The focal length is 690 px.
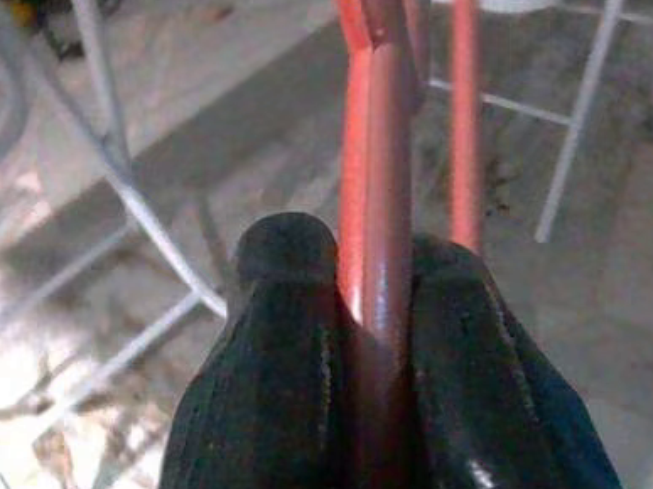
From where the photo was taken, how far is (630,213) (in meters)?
1.023

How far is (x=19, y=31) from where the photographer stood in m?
0.770

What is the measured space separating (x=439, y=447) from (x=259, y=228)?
0.044 metres

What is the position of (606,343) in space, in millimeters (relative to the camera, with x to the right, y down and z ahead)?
(357, 125, 885)

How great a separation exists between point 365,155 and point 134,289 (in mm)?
1077

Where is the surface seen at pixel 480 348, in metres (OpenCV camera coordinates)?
(0.015, 0.010, 0.068)

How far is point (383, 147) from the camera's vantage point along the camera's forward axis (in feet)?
0.274

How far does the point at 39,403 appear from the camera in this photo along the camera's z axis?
98.6 centimetres

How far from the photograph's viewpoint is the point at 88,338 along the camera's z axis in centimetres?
105.3

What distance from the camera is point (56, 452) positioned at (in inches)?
36.60

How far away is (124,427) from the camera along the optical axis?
0.936 metres

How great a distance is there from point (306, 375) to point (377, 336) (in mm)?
12

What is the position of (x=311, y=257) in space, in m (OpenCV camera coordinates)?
(-0.002, 0.001, 0.084)

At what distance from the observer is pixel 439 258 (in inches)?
3.29

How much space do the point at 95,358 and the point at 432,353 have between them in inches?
40.60

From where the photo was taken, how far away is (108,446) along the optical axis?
36.26 inches
